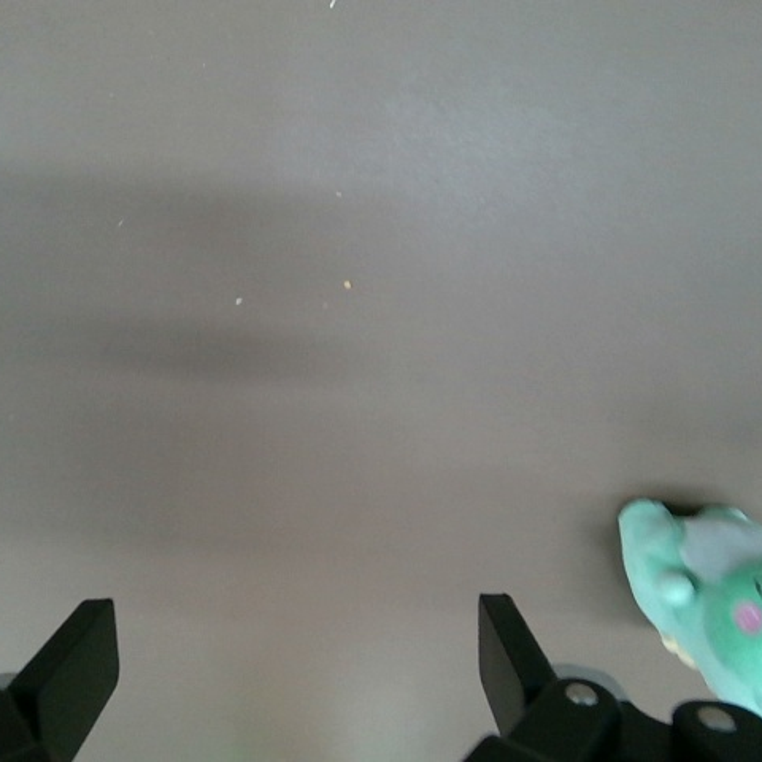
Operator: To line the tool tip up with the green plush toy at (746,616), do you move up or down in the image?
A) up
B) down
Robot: B
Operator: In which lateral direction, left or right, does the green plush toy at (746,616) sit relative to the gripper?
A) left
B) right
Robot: B
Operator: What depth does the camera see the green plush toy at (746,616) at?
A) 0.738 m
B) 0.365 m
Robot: B
